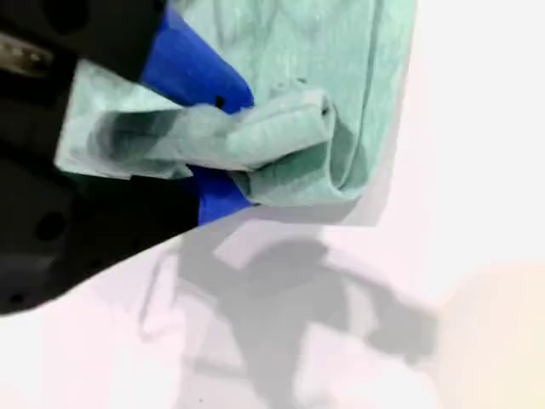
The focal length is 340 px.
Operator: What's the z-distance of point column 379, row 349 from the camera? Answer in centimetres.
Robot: Point column 379, row 349 sits about 7.6 centimetres away.
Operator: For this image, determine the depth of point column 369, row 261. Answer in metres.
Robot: It's about 0.078 metres away.
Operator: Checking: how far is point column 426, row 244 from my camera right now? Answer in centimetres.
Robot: Close to 7.0 centimetres.
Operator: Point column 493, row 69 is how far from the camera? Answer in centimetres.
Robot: About 6.4 centimetres from the camera.
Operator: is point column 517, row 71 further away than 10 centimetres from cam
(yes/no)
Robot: No
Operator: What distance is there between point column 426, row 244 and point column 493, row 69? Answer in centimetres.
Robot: roughly 3.6 centimetres
